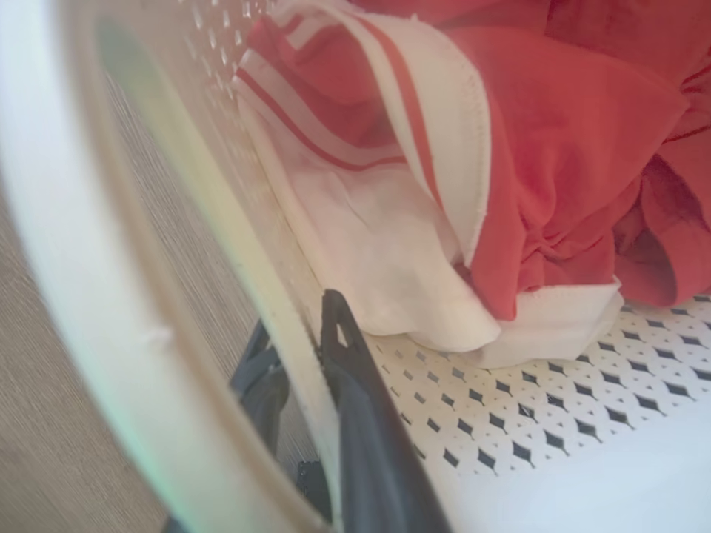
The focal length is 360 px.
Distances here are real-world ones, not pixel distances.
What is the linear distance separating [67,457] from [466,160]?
1.669ft

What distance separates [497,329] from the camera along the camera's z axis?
0.429 ft

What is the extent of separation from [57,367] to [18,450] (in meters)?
0.12

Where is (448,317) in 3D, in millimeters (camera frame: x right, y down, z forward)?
(31, 17, 126)

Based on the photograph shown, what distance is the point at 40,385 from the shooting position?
349 mm

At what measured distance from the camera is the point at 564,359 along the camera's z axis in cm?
15.6

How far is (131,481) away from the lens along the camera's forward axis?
39.0cm

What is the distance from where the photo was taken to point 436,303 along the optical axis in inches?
5.01

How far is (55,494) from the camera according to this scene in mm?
376

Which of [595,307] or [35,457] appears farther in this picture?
[35,457]

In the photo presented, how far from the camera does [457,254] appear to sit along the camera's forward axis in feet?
0.40

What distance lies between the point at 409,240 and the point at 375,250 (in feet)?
0.05

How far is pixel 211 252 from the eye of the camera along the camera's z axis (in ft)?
1.18

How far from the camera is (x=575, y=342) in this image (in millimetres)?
152

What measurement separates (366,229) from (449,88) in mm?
64

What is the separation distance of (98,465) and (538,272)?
484mm

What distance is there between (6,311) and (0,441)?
15.6 cm

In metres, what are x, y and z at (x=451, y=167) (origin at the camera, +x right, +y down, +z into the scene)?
(0.024, -0.025, 0.094)

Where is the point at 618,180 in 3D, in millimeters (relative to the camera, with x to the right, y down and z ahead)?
(88, -29, 128)
